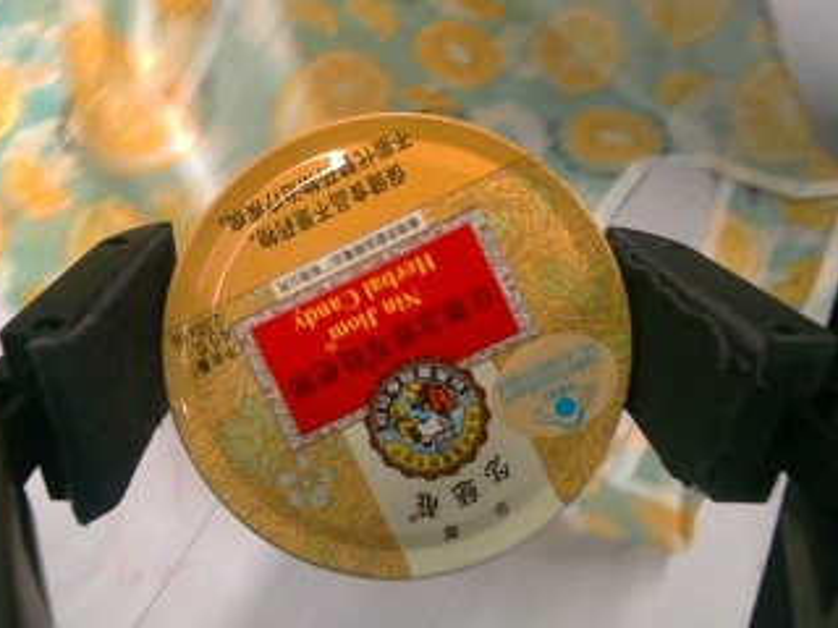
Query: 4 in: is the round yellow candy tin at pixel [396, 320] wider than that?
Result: No
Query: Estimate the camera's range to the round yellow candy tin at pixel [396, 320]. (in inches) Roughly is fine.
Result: Maybe 3 in.
